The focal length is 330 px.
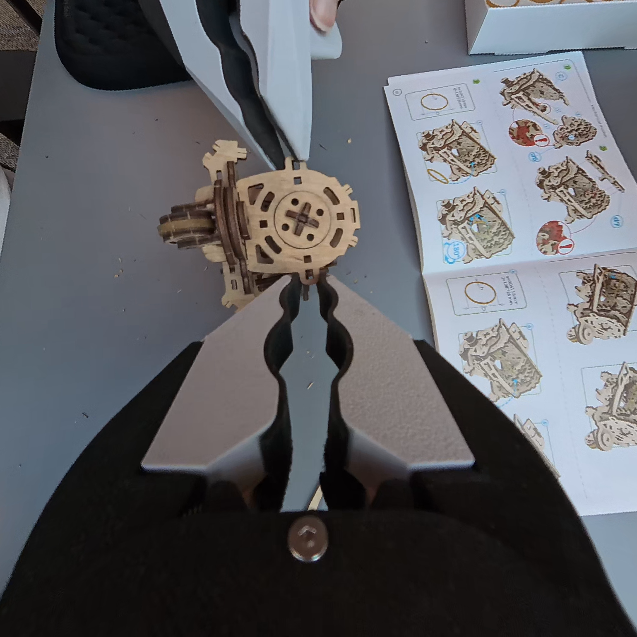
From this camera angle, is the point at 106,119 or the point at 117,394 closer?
the point at 117,394

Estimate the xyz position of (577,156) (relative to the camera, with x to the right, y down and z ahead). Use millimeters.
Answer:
(171, -108, 218)

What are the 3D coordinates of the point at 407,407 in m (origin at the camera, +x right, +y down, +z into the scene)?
(0.020, 0.020, 0.077)

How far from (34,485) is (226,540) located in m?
0.247

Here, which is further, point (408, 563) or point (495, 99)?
point (495, 99)

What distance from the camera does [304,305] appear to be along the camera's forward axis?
0.224 meters

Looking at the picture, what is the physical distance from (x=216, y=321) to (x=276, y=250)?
0.342 feet

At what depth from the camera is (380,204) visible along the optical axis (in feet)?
0.760

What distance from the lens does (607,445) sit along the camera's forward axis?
20.2 centimetres

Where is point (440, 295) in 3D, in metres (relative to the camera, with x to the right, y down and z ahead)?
(0.077, -0.016, 0.214)

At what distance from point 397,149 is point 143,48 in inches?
7.93

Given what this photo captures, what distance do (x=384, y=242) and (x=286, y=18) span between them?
0.456 feet

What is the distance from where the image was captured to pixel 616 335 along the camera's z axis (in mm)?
205

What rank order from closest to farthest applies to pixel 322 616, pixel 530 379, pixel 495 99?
pixel 322 616, pixel 530 379, pixel 495 99

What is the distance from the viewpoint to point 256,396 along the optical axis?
79 mm

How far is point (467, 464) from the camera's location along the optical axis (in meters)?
0.066

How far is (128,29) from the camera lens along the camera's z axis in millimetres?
238

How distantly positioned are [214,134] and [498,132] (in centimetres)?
20.3

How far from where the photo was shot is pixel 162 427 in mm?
72

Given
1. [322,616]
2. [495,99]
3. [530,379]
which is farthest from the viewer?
[495,99]

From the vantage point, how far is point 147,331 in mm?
227

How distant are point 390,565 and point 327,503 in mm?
175

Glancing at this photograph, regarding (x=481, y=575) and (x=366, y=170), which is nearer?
(x=481, y=575)
